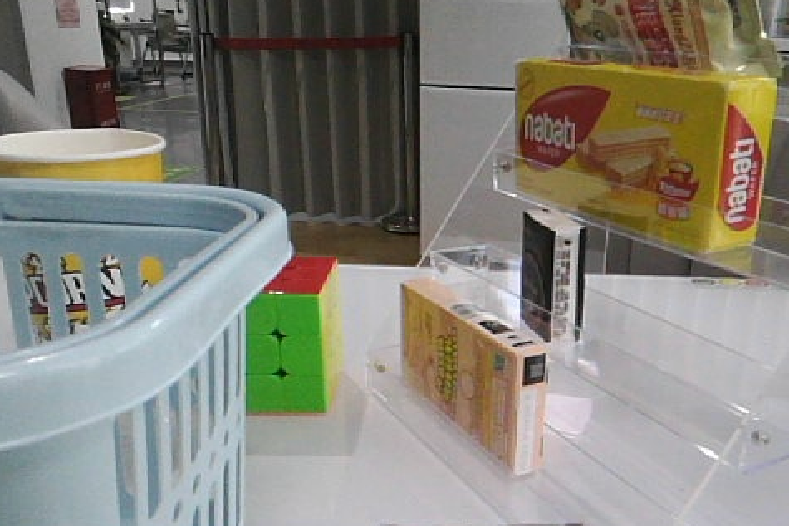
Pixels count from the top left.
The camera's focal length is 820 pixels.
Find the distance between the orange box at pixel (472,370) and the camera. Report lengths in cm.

51.8 cm

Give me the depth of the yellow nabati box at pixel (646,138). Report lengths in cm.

47.4 cm

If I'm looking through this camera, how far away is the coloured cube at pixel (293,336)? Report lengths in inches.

22.0 in

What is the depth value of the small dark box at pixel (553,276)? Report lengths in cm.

50.0 cm

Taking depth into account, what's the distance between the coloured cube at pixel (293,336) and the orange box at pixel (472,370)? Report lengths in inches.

5.1 in

